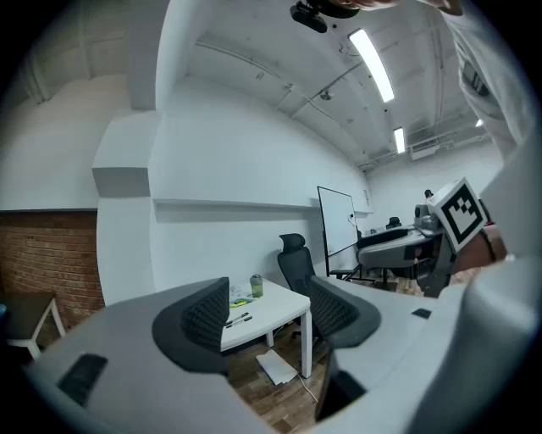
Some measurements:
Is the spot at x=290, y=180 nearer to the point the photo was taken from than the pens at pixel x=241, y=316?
No.
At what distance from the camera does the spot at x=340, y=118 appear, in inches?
81.0
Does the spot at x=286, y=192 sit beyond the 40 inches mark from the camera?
Yes.
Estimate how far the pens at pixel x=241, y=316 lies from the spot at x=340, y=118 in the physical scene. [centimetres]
335.4
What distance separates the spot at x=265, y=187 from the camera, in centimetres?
127.5
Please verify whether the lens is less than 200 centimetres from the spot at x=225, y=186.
Yes.
